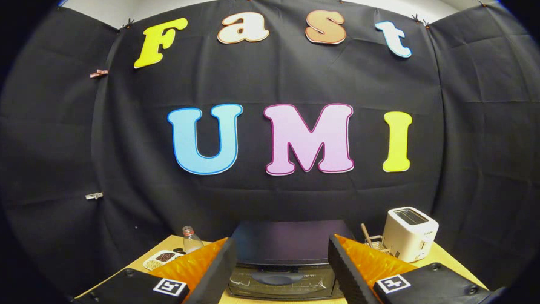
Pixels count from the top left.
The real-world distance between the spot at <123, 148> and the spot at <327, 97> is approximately 106 cm.
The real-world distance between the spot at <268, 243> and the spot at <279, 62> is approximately 88 cm.
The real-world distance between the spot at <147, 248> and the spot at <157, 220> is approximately 23 cm.
